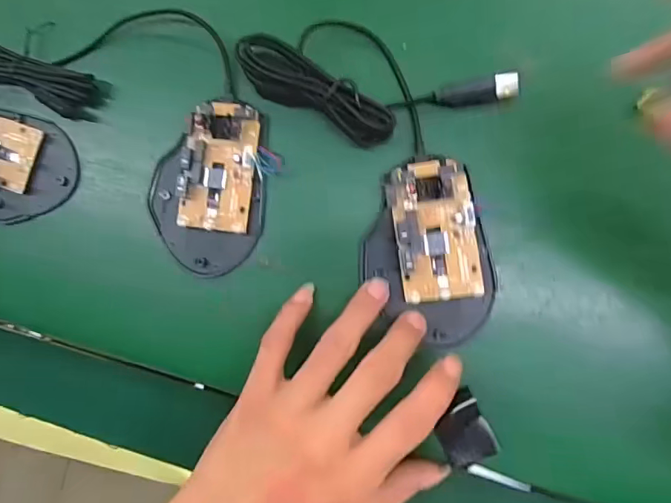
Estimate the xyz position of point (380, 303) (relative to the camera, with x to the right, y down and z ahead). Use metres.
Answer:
(0.025, 0.029, 0.284)

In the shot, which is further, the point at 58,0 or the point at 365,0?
the point at 365,0

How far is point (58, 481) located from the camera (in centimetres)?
106.0

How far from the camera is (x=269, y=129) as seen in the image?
0.974 ft

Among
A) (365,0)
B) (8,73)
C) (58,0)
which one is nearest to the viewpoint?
(8,73)

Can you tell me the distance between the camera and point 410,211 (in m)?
0.288

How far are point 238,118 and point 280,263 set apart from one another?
93 mm

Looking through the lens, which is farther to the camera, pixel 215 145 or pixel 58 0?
pixel 58 0

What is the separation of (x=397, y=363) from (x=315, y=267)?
82 millimetres

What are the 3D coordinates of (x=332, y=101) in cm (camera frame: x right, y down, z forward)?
(-0.2, -8.7, 27.8)

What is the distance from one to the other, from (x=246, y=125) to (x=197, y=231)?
7.2 cm

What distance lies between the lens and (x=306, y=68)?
0.279 metres

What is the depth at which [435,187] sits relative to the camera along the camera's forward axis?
287 millimetres

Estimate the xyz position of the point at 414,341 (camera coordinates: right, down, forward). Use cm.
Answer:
(4.2, 4.9, 27.5)

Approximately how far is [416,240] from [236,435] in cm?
14.8

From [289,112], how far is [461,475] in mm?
240

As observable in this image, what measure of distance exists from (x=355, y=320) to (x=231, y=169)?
4.60 inches

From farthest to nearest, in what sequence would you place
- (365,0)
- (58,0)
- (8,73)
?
(365,0)
(58,0)
(8,73)

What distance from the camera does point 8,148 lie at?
28.9cm

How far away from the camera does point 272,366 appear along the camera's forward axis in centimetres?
26.3

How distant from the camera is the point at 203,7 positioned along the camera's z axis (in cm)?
64.5

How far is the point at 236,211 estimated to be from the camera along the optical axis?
291 mm

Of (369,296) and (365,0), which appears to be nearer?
(369,296)
